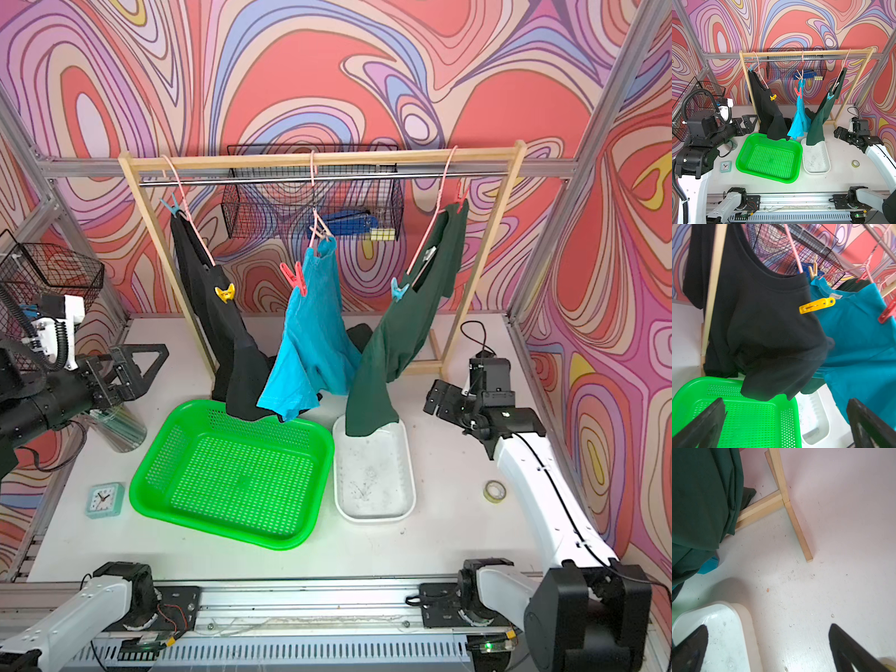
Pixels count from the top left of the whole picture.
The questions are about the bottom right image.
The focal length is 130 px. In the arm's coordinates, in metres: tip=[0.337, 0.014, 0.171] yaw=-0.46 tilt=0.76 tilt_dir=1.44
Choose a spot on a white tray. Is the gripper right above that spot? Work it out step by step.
White tray: pixel (747, 622)
Spot straight below the gripper: (794, 608)
Error right in the picture: about -0.085 m
Error up in the picture: about -0.024 m
Picture right, in the arm's axes = (cos(yaw), sin(yaw)) = (cos(-0.46), sin(-0.46)) = (0.896, -0.444)
Picture up, in the arm's axes = (-sin(yaw), cos(yaw)) = (0.444, 0.896)
Move = error right * picture right + error up * picture up = -0.085 * (0.896, -0.444) + (-0.024) * (0.444, 0.896) = (-0.087, 0.016) m
Target = tip + move = (0.337, 0.014) + (-0.087, 0.016) = (0.250, 0.030) m
Distance to move = sqrt((-0.087)^2 + 0.016^2) = 0.088 m
Lined up (within 0.02 m)? 0.088 >= 0.02, so no
